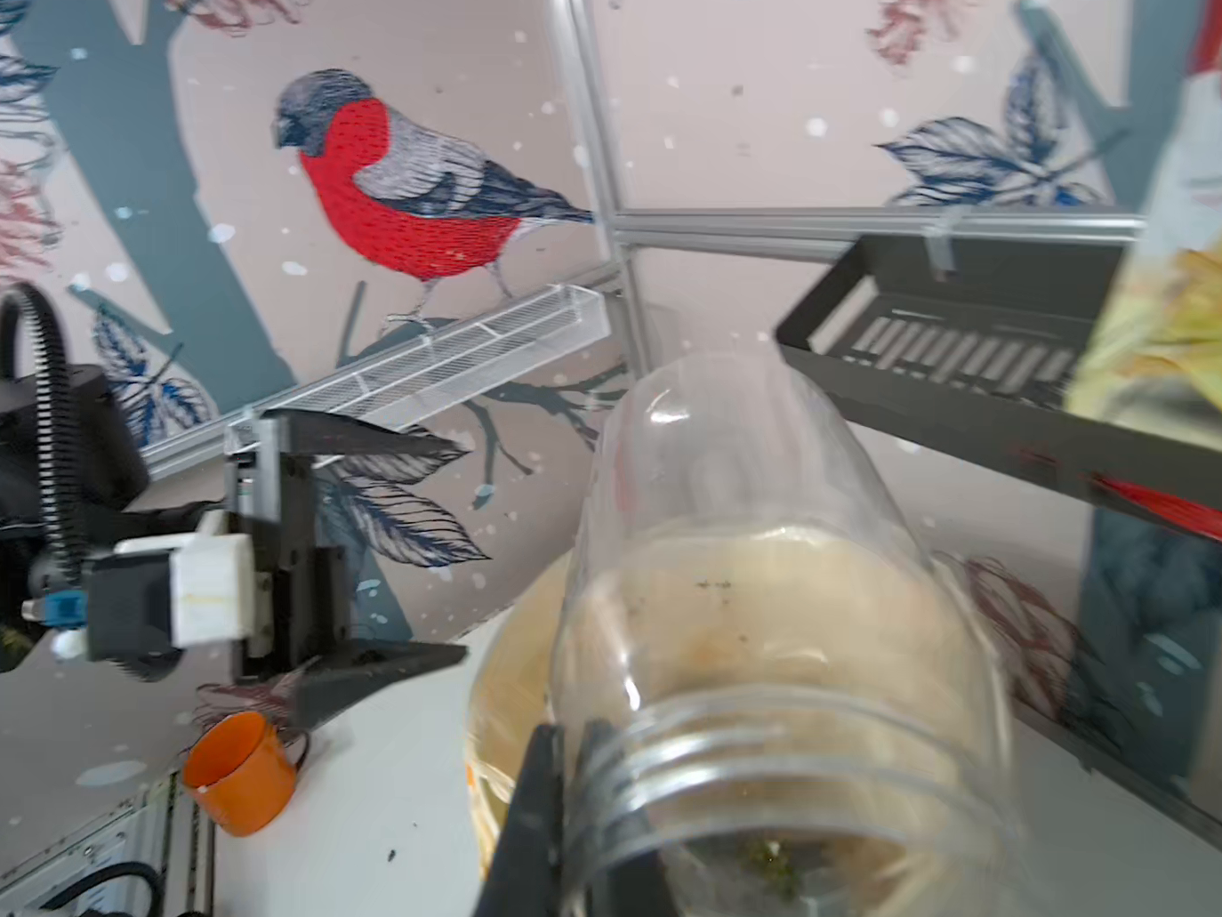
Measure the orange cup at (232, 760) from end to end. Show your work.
Physical size ~ 11.5 cm
Opposite edges: (209, 731), (276, 815)
Size in pixels = sqrt((276 - 209)**2 + (815 - 731)**2) = 107 px
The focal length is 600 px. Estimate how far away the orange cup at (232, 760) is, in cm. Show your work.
Distance = focal length * physical size / size in pixels = 600 * 11.5 / 107 = 64.5 cm
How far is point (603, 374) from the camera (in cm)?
90.9
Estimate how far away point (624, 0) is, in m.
0.68
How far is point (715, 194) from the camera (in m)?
0.68
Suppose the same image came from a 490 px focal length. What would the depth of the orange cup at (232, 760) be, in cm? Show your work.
Distance = focal length * physical size / size in pixels = 490 * 11.5 / 107 = 52.7 cm
